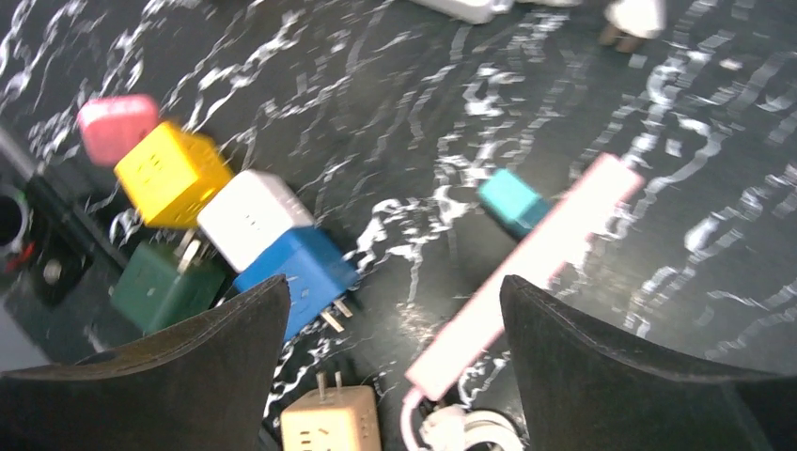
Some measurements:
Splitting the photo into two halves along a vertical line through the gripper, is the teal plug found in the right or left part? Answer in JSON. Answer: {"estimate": "right"}
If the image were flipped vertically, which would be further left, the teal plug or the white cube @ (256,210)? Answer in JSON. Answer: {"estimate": "the white cube"}
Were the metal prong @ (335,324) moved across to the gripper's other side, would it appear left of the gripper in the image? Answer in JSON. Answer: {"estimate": "no"}
